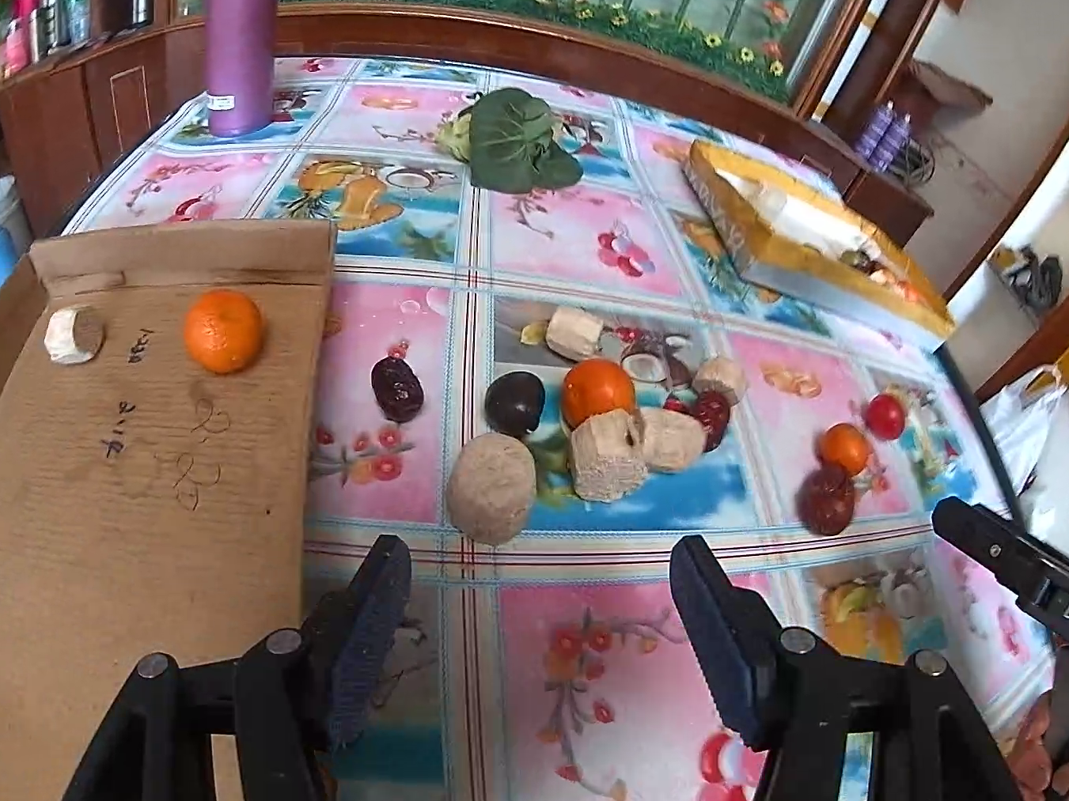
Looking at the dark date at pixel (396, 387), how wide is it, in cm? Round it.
2
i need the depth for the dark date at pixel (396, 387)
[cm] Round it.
19
